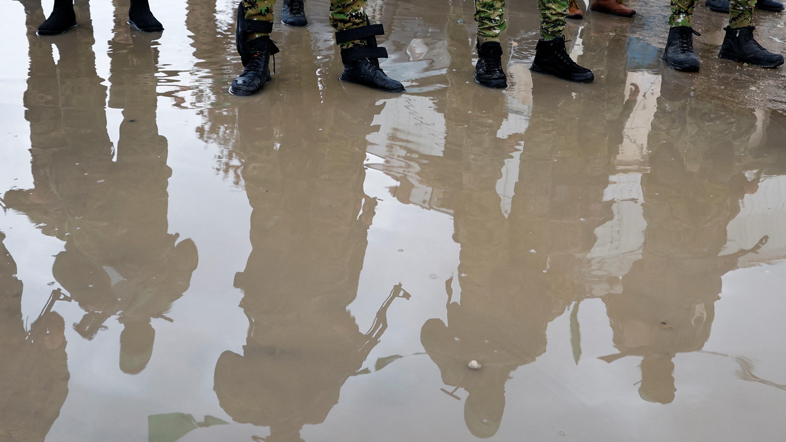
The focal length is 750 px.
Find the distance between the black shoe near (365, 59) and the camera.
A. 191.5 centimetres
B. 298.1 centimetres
B
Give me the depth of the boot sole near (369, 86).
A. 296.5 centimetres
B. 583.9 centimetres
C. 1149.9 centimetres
A
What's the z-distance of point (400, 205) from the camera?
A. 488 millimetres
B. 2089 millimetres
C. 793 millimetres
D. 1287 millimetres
B
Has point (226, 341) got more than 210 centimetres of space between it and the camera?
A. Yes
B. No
B
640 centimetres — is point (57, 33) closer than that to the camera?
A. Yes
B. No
A
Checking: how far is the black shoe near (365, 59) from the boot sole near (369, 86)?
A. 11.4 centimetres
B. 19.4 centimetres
A
